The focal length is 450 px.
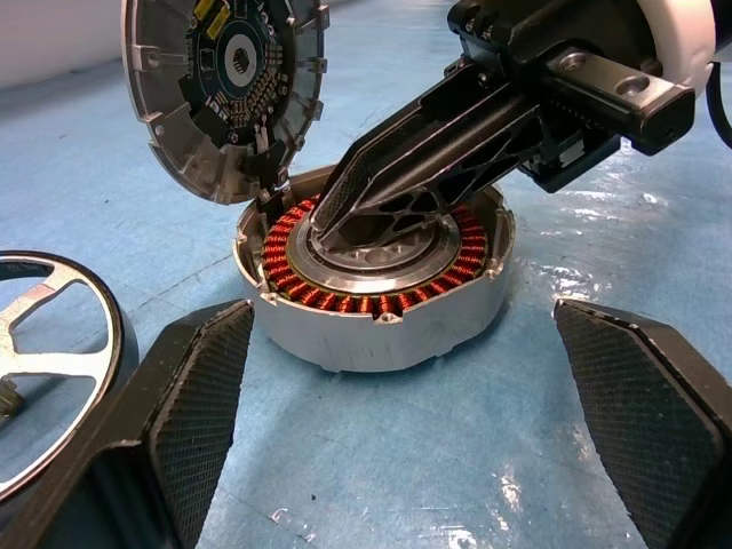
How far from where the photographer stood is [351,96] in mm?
352

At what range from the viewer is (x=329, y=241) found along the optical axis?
0.145 m

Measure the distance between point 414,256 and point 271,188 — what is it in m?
0.062

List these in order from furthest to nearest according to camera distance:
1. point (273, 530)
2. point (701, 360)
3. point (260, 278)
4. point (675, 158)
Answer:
1. point (675, 158)
2. point (260, 278)
3. point (273, 530)
4. point (701, 360)

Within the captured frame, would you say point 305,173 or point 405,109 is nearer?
point 405,109

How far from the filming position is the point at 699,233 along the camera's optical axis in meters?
0.189

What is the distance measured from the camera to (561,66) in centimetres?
10.7

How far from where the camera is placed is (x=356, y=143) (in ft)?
0.477

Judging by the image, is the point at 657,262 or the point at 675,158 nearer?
the point at 657,262

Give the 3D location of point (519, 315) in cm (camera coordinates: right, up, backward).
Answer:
(5.4, -1.2, -15.9)

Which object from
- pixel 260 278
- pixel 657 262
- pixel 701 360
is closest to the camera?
pixel 701 360

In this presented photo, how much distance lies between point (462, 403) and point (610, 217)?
0.126m

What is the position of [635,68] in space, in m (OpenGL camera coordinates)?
(0.070, 0.055, -0.114)

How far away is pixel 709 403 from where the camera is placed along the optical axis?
0.201 feet

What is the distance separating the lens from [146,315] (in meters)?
0.171

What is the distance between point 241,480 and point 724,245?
0.203 m

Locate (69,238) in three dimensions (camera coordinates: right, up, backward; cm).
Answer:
(-14.6, 2.1, -21.7)

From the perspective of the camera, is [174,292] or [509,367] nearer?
[509,367]

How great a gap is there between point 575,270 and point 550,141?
67 mm

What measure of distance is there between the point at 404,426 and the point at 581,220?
5.25 inches

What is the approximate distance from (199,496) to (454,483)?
0.065 metres

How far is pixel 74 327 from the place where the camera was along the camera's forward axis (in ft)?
0.548

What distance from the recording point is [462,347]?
149 millimetres
